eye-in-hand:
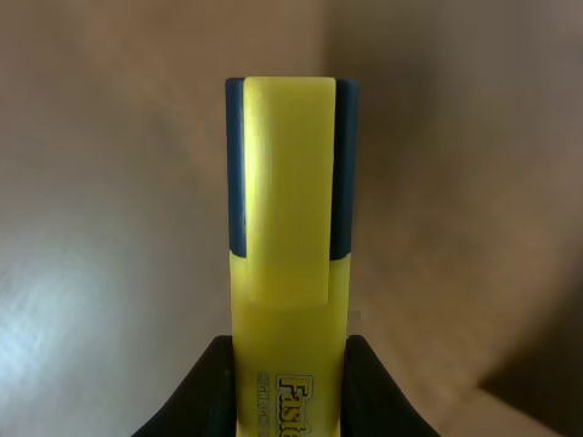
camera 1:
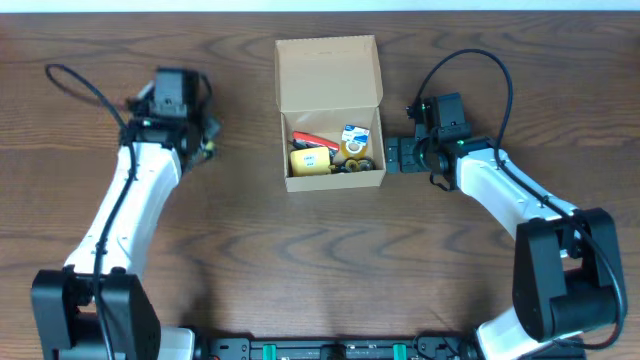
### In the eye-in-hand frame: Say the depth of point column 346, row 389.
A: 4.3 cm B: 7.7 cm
B

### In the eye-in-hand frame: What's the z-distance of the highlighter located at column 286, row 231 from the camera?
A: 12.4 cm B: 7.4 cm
B

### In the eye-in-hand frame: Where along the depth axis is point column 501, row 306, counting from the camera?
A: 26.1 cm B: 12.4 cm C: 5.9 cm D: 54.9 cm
A

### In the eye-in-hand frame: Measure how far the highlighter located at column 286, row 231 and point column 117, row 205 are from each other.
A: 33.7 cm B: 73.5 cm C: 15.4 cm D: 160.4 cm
C

